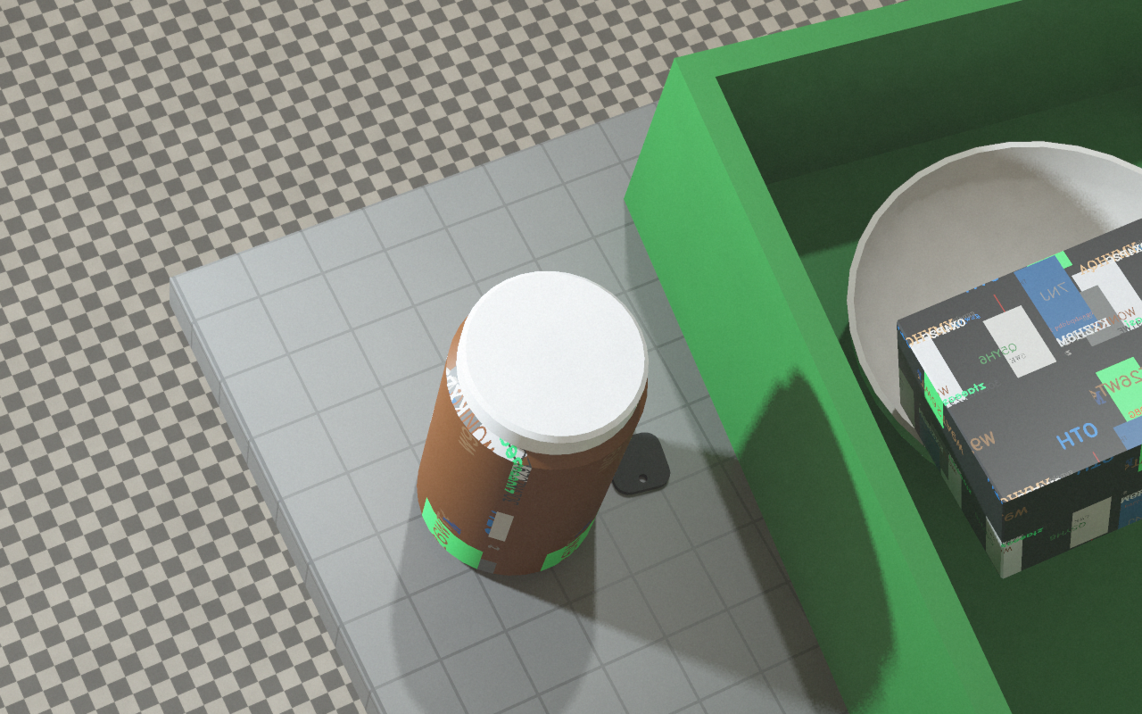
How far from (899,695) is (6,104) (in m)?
1.347

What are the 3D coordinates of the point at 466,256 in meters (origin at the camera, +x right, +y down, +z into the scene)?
(-0.048, -0.046, 1.040)

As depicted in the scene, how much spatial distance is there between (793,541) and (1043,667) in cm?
12.5

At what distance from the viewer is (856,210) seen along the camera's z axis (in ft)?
3.547

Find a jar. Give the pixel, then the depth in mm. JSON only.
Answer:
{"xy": [531, 421], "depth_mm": 852}

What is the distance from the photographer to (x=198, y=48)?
2102 mm

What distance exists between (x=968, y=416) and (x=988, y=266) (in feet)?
0.608

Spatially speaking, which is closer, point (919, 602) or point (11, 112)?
point (919, 602)

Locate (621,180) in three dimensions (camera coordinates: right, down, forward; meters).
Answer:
(0.024, -0.083, 1.071)

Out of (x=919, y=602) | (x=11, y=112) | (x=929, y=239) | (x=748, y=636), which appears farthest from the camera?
(x=11, y=112)

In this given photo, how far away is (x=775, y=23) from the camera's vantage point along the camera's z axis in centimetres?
221.9

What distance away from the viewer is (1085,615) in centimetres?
100.7

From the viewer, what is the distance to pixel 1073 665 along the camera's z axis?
996mm

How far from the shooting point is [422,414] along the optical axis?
39.44 inches

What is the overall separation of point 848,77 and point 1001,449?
20.9 cm

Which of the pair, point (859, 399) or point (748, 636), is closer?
point (859, 399)

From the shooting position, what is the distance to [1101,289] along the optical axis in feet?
2.998

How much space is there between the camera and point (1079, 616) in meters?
1.006
